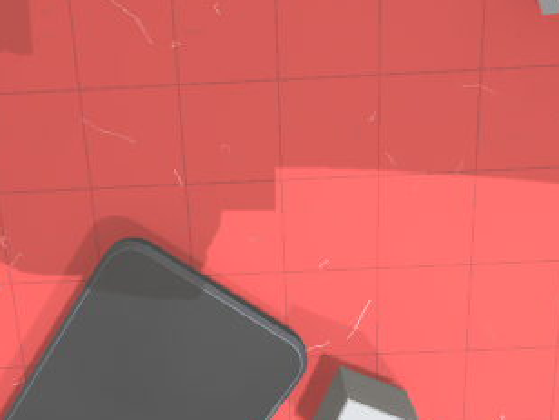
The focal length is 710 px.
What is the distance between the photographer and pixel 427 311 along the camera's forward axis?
0.21 metres

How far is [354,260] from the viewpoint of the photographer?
0.693ft

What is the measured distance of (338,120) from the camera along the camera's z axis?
203 millimetres

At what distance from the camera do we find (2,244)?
207 millimetres

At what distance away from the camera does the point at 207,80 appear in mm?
200
